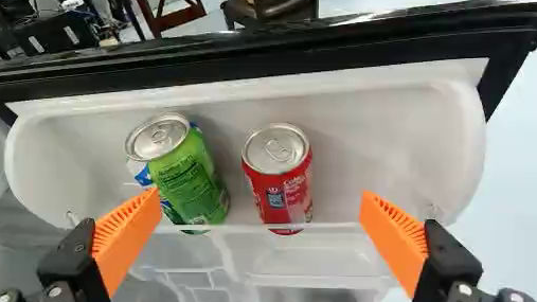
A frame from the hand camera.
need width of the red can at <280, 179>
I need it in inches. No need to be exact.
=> 2in
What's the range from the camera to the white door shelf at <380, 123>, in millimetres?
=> 219mm
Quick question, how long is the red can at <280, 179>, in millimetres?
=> 102mm
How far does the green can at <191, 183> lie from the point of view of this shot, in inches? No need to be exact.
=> 8in
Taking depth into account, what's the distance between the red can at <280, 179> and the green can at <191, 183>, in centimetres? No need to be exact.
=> 8cm
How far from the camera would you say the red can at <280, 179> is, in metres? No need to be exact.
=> 0.19m
